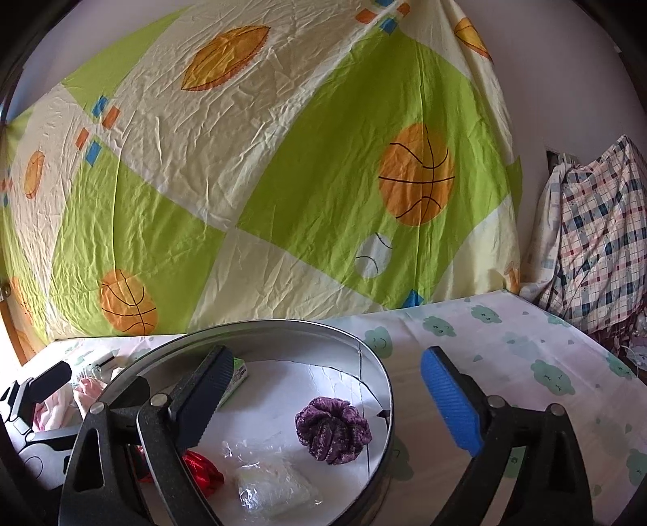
Operator: Checking: how far is the scrunchie @ (332, 429) from the spot at pixel (337, 142)?
a) 0.24 m
b) 0.35 m
c) 0.16 m
Robot: b
Operator: How far is the spot at pixel (509, 144) to the spot at pixel (330, 424)?
a) 0.25 m
b) 1.91 m
c) 0.49 m
d) 0.97 m
Robot: c
Operator: Which is farther from the spot the photo was taken from, the scrunchie @ (332, 429) or the spot at pixel (261, 182)?
a) the scrunchie @ (332, 429)
b) the spot at pixel (261, 182)
Robot: b
Operator: the spot at pixel (337, 142) further from lens than the spot at pixel (449, 458)
a) No
b) Yes
Robot: b
